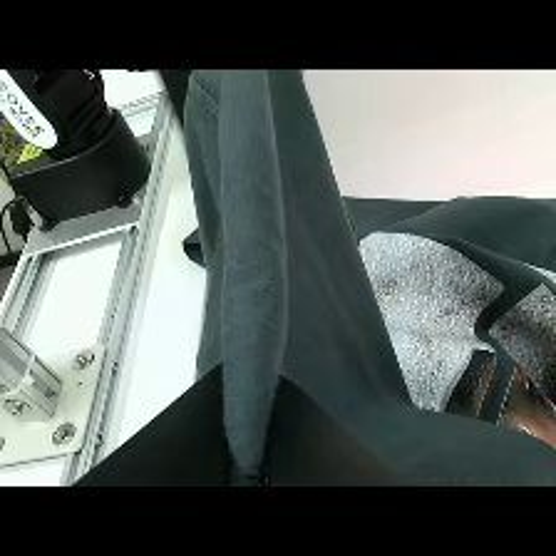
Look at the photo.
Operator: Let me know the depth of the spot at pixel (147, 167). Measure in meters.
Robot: It's about 0.707 m away.
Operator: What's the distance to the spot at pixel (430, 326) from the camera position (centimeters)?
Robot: About 32.8 cm.
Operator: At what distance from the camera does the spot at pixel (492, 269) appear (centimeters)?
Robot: 32.1 cm or so.
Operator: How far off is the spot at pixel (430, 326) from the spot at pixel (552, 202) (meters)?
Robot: approx 0.175 m
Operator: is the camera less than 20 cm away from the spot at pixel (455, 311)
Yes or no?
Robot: no
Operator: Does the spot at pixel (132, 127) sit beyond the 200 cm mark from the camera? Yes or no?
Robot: no
